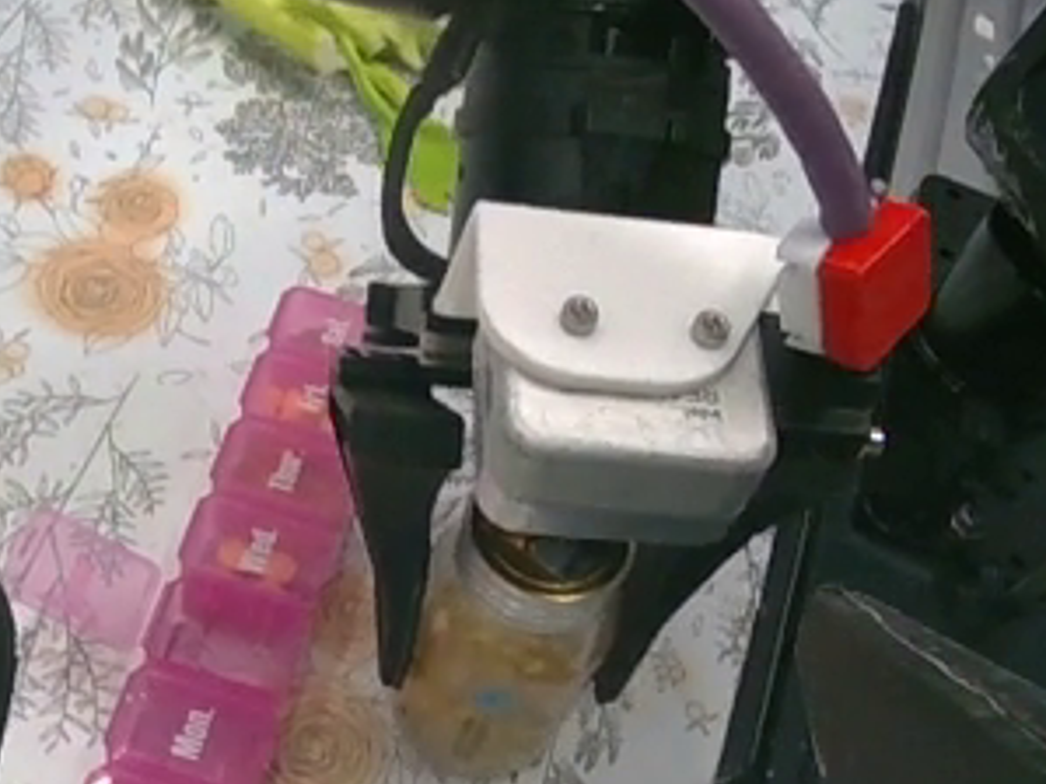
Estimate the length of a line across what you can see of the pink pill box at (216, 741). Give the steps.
Physical size: about 4.1 cm
Endpoints: (116, 708), (272, 760)
Size in pixels = sqrt((272 - 116)^2 + (760 - 708)^2) = 164 px
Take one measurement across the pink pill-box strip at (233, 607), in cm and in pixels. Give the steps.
Physical size: about 3.8 cm
Endpoints: (174, 585), (308, 635)
Size in pixels = sqrt((308 - 174)^2 + (635 - 585)^2) = 143 px
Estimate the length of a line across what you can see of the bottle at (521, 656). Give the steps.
Physical size: about 4.0 cm
Endpoints: (421, 632), (587, 673)
Size in pixels = sqrt((587 - 421)^2 + (673 - 632)^2) = 171 px
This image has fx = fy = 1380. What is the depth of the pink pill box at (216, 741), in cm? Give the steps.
Depth = focal length * physical size / size in pixels = 1380 * 4.1 / 164 = 34.5 cm
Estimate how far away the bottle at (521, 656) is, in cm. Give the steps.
Depth = focal length * physical size / size in pixels = 1380 * 4.0 / 171 = 32.3 cm
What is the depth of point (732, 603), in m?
0.43
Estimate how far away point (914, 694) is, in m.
0.12
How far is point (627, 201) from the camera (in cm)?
27.4
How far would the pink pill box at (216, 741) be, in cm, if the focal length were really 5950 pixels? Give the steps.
Depth = focal length * physical size / size in pixels = 5950 * 4.1 / 164 = 148.7 cm
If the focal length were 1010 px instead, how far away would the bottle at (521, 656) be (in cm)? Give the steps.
Depth = focal length * physical size / size in pixels = 1010 * 4.0 / 171 = 23.6 cm
